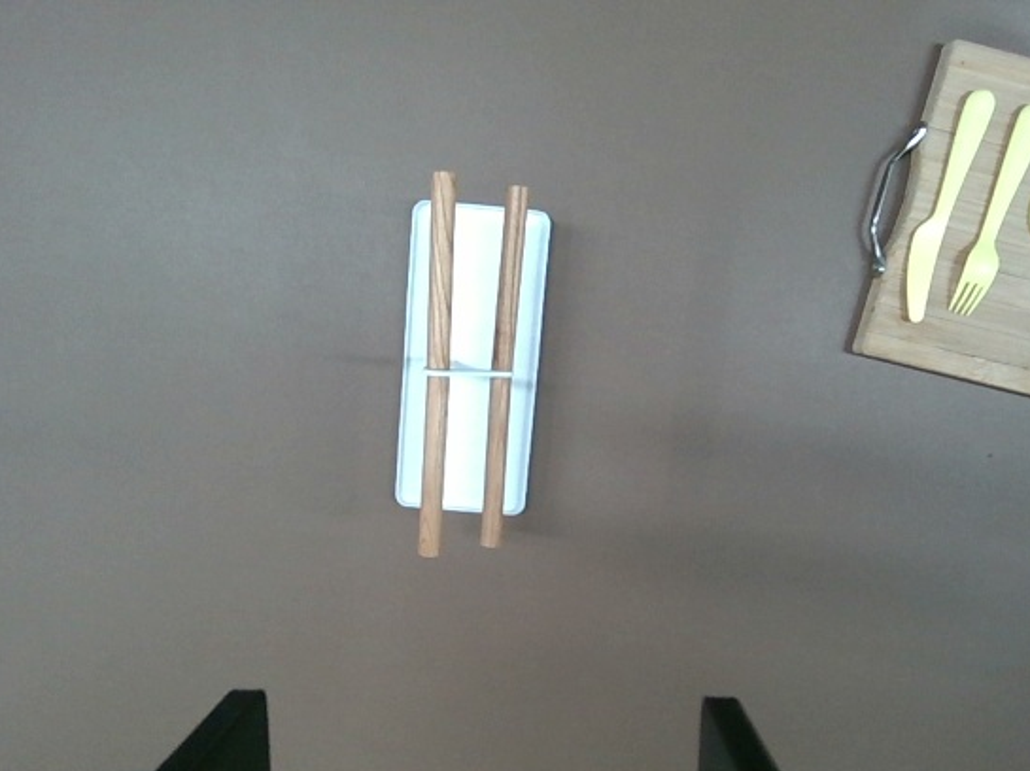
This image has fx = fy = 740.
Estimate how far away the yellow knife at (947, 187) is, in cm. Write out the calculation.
Actual size ≈ 16.6 cm
Endpoints: (907, 308), (980, 91)
Size in pixels = √((980 - 907)² + (308 - 91)²) = 229 px
Depth = focal length · actual size / size in pixels = 740 · 16.6 / 229 = 53.6 cm
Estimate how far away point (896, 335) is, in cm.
58.4
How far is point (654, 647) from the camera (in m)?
0.638
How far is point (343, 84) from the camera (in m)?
0.545
